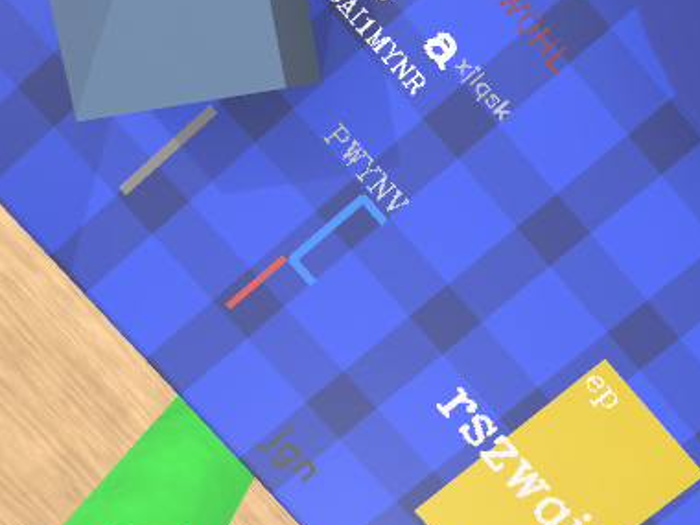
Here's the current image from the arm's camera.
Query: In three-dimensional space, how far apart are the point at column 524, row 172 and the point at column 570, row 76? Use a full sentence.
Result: The Euclidean distance from the point at column 524, row 172 to the point at column 570, row 76 measures 1.4 in.
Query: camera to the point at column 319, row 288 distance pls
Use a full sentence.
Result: Seen from the camera, the point at column 319, row 288 lies at a depth of 14.3 in.
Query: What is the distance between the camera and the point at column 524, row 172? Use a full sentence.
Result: The camera is separated from the point at column 524, row 172 by 13.6 in.
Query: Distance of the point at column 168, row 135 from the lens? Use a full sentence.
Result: The camera is separated from the point at column 168, row 135 by 14.1 in.
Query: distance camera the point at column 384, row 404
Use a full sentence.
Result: The point at column 384, row 404 sits 14.6 in from the camera.
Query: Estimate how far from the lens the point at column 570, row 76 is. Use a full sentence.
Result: The point at column 570, row 76 has a depth from the camera of 13.2 in.
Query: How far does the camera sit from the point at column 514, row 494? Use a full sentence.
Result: In this image, the depth of the point at column 514, row 494 is roughly 14.6 in.
